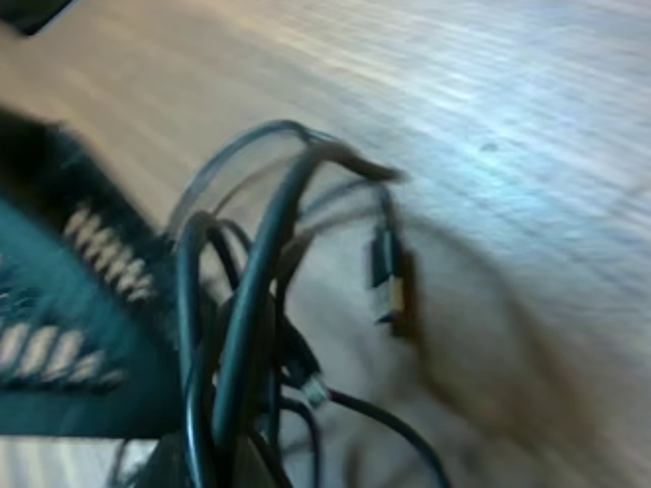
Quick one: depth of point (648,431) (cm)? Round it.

17 cm

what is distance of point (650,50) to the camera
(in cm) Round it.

21 cm

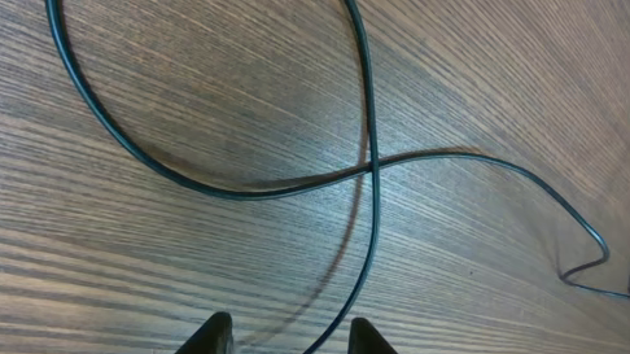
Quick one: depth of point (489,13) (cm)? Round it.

22 cm

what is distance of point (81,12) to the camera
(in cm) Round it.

12 cm

